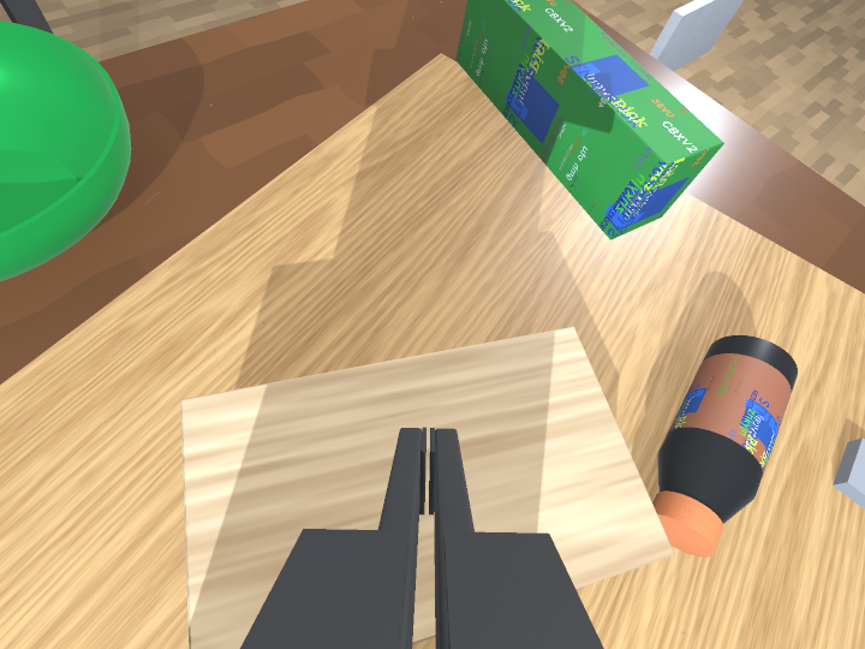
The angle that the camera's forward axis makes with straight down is 30 degrees.
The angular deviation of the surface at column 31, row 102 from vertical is 50 degrees.
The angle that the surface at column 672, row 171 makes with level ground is 90 degrees.
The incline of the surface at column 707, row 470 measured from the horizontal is 32 degrees.
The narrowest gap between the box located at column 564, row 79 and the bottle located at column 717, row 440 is 4 inches.
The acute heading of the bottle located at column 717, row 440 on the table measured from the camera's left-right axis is 53 degrees.
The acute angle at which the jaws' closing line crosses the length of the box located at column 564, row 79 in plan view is 59 degrees.
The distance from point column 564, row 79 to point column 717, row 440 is 9 inches.
